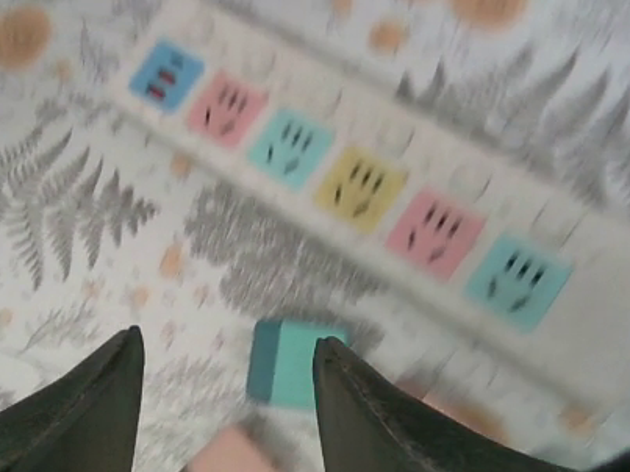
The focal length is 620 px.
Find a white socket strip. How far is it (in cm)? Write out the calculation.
Position in the image: (388, 210)
Edge pixels: (356, 257), (442, 127)
Apparent size = sqrt((442 - 356)^2 + (257 - 127)^2) = 156 px
Actual size ≈ 7.6 cm
Depth = focal length * actual size / apparent size = 620 * 7.6 / 156 = 30.2 cm
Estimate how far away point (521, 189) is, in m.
0.281
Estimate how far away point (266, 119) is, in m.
0.320
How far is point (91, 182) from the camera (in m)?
0.375
